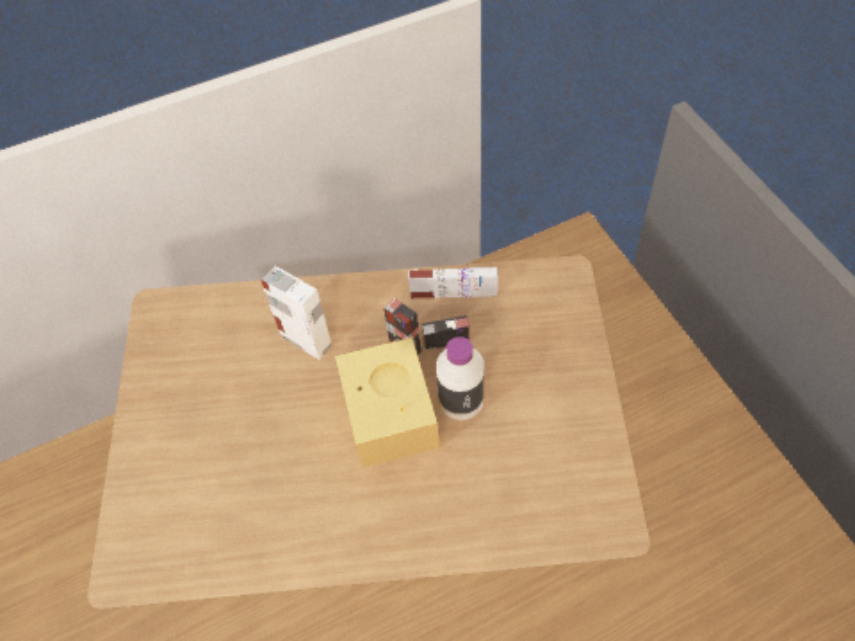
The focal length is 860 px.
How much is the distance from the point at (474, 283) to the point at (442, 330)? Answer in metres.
0.088
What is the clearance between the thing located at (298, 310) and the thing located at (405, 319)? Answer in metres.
0.074
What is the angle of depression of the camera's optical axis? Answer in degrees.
56
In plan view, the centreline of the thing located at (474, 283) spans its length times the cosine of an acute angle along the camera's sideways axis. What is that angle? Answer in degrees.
1
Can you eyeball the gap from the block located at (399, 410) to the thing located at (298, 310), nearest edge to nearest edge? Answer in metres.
0.046
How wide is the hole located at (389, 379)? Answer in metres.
0.047
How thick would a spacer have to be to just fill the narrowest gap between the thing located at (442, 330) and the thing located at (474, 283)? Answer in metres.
0.055
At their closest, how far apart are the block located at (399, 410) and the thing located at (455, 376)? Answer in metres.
0.015
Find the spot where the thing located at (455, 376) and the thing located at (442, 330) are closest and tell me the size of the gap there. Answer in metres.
0.051
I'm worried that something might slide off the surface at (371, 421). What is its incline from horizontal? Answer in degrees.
0
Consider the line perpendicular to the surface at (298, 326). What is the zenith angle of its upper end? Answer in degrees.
90
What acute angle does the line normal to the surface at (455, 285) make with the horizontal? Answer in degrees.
2
